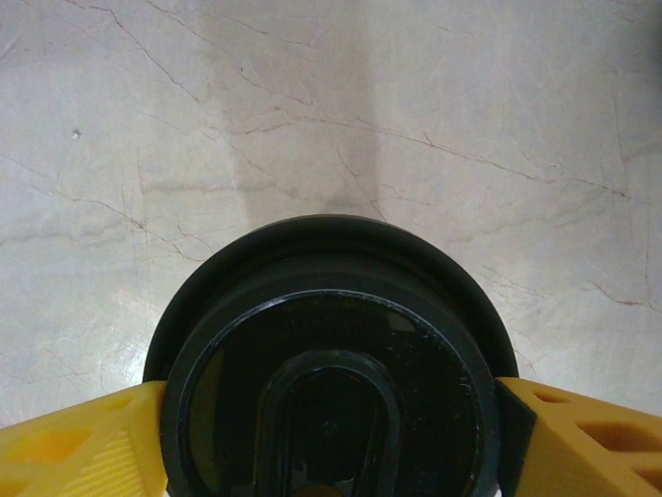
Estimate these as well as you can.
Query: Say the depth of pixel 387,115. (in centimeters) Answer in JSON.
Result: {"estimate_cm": 19.4}
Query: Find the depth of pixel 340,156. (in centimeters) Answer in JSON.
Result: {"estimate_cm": 19.7}
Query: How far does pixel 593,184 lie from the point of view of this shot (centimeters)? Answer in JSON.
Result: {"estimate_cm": 19.5}
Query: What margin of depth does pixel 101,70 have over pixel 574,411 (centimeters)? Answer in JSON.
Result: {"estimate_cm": 12.3}
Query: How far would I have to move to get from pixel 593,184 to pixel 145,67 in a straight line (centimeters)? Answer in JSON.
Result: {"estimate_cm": 22.4}
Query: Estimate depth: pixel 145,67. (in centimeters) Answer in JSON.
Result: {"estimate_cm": 19.4}
